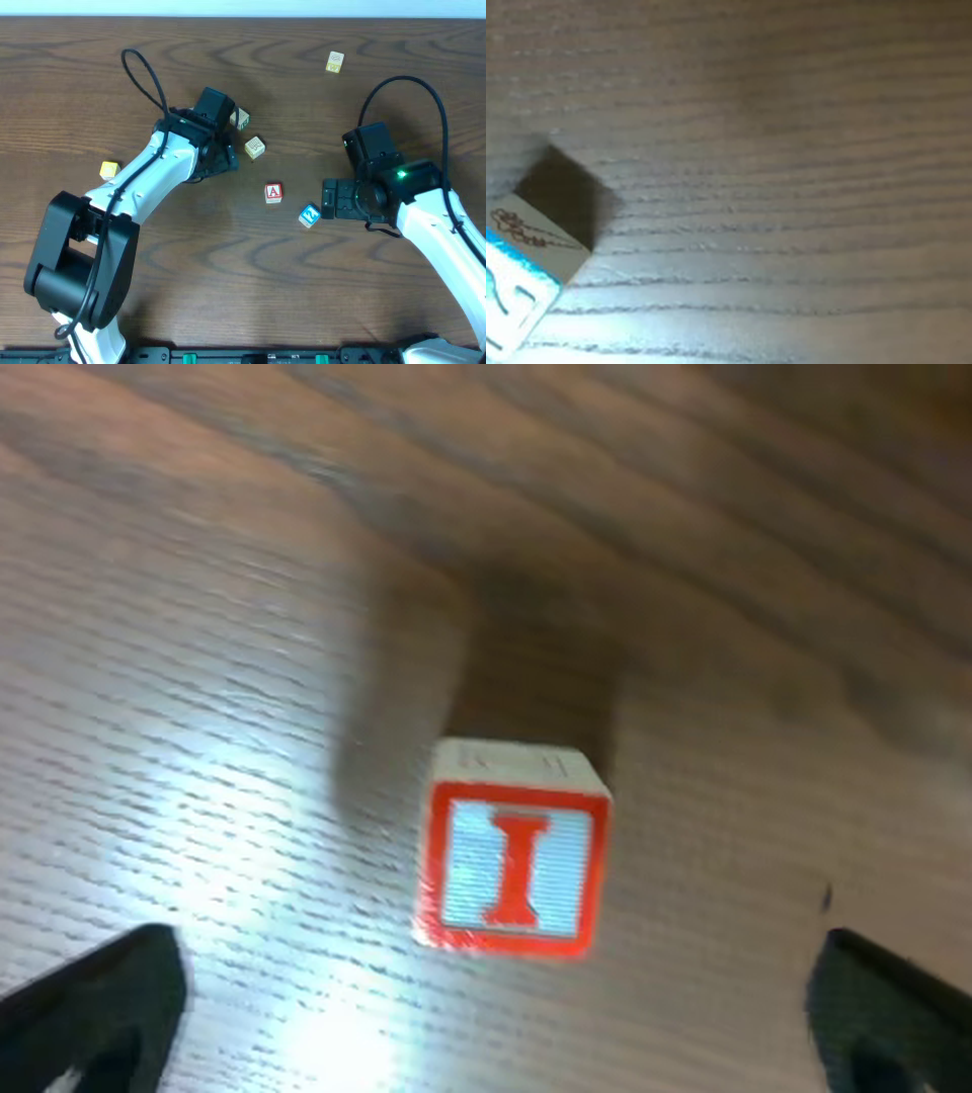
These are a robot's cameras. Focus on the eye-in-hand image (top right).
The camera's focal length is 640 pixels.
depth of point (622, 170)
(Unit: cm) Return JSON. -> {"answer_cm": 18.6}
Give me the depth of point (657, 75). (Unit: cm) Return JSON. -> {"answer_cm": 18.1}
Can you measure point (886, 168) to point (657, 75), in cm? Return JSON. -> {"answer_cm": 7.0}
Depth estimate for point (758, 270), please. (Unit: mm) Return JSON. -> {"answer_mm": 190}
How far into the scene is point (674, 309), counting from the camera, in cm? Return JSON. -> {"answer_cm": 19.3}
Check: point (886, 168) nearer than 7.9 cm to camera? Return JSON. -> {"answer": false}
